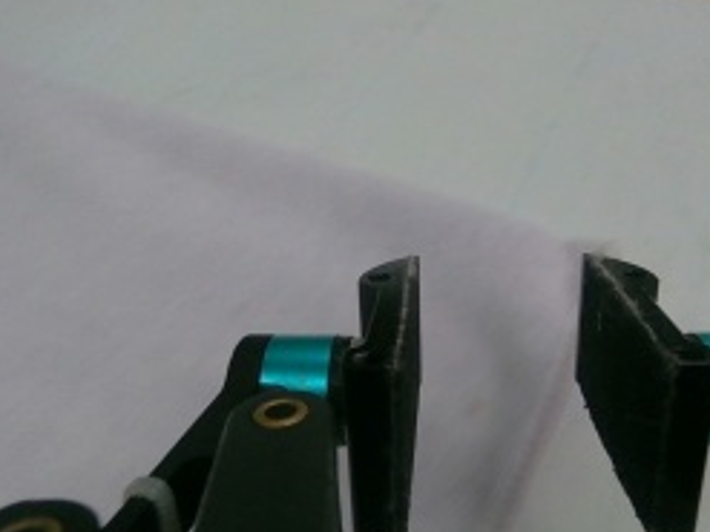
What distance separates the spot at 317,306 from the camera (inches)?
Roughly 7 in
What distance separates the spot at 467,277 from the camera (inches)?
Roughly 7 in
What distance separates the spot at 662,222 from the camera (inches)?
Roughly 7 in
